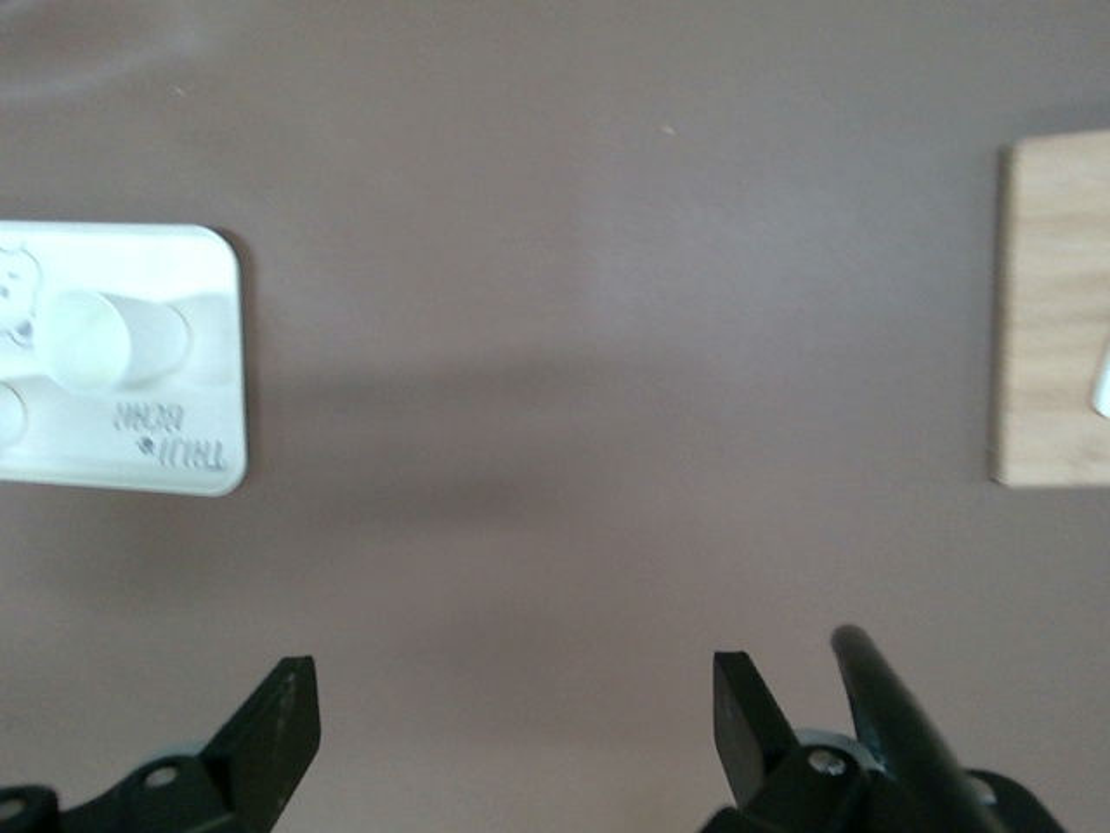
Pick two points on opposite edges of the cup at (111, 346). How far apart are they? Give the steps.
Actual size: about 6.8 cm
Edges: (111, 295), (111, 389)
Size in pixels = 389 - 295 = 94 px
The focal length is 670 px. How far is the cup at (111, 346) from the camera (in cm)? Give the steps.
Distance = focal length * actual size / size in pixels = 670 * 6.8 / 94 = 48.5 cm
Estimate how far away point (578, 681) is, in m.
0.56
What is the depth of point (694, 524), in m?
0.53
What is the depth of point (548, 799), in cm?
58.4
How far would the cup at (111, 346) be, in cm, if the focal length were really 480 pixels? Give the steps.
Distance = focal length * actual size / size in pixels = 480 * 6.8 / 94 = 34.7 cm
